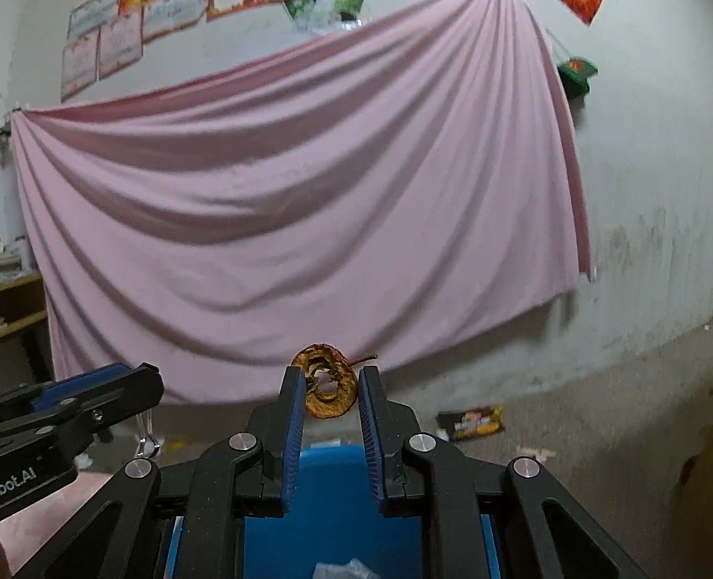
front-most of the point at <193, 443>, the point at <303, 280>: the point at <303, 280>
front-most of the point at <155, 474>, the point at <603, 252>: the point at <155, 474>
the point at <367, 239> depth estimate: 90.5 cm
the point at <132, 264> z-depth: 84.5 cm
